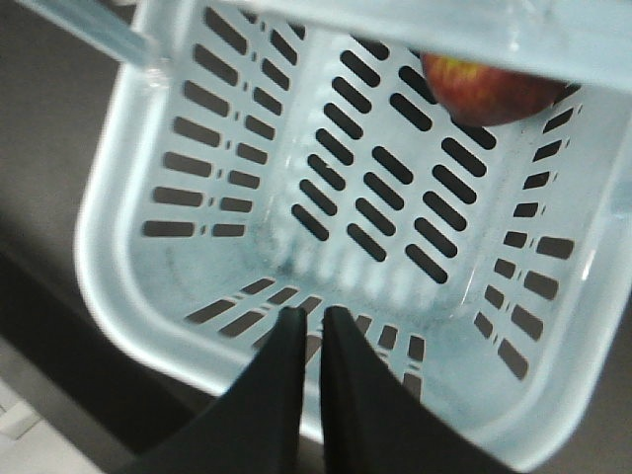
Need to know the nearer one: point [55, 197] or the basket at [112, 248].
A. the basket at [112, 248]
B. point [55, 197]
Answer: A
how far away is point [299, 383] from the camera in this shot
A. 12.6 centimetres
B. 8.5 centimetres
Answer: B
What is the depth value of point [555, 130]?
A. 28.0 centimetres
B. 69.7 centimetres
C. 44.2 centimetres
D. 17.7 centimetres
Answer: A
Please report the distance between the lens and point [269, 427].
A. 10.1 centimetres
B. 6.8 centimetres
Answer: B
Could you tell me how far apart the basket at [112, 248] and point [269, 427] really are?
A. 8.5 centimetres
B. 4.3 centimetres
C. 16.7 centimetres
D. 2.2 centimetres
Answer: C
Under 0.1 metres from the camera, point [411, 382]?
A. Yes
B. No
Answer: B
